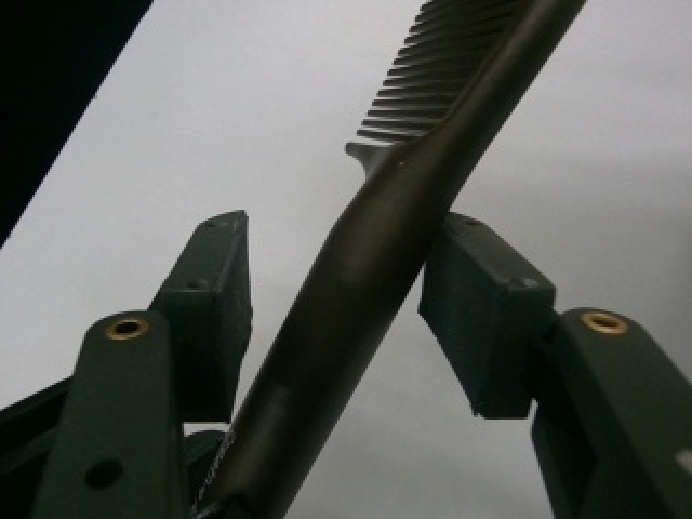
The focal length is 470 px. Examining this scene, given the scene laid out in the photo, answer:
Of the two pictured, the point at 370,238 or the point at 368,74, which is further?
the point at 368,74

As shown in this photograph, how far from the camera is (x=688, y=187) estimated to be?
0.598 ft

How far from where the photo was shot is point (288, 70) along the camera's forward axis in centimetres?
28.2

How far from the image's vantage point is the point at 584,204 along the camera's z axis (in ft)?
0.633

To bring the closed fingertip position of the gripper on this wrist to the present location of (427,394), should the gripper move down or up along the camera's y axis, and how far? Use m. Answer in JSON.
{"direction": "down", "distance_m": 0.044}

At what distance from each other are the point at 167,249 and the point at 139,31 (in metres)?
0.208

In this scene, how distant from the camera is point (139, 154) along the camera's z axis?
30.0 centimetres

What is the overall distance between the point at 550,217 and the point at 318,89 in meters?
0.145

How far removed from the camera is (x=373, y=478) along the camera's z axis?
0.181m

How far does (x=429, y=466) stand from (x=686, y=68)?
0.186 metres

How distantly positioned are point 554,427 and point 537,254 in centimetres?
12.7

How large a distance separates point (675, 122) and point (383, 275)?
16.8cm

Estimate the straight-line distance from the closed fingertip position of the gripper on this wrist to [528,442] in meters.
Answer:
0.101

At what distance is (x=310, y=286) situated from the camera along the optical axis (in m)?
0.089

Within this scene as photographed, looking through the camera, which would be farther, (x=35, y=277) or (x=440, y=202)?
(x=35, y=277)

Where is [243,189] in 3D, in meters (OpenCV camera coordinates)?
(-0.058, -0.039, 0.258)

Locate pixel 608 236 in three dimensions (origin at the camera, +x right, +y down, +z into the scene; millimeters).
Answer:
(98, -9, 185)

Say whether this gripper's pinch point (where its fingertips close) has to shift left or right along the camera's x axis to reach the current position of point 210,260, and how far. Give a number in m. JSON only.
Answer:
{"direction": "left", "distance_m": 0.024}

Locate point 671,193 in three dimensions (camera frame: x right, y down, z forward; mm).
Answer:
(119, -24, 183)

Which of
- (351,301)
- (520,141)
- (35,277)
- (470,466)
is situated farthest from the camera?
(35,277)

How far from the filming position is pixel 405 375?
191 millimetres

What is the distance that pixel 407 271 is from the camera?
0.302 ft

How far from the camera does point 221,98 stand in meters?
0.293

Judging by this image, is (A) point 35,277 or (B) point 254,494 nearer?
(B) point 254,494

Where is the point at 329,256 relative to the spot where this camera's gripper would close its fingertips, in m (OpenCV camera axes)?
(-0.002, -0.009, -0.023)

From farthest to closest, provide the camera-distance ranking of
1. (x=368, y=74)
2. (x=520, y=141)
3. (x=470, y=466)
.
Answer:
(x=368, y=74), (x=520, y=141), (x=470, y=466)

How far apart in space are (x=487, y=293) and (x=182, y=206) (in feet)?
0.738
